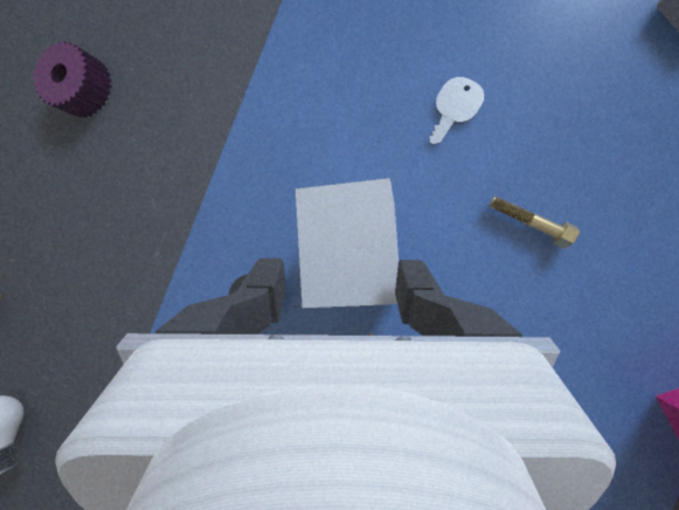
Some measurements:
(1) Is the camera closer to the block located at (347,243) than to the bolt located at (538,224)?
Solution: Yes
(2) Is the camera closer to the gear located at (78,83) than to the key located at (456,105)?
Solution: No
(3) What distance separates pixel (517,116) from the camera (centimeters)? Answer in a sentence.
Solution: From where the picture was taken, pixel (517,116) is about 18.9 centimeters away.
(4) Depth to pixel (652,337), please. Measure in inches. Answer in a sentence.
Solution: From the lens, pixel (652,337) is about 6.9 inches away.
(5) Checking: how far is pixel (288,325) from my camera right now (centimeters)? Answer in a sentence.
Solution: From the lens, pixel (288,325) is about 21.7 centimeters away.
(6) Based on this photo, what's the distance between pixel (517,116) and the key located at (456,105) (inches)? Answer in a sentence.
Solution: The distance from pixel (517,116) to the key located at (456,105) is 1.5 inches.
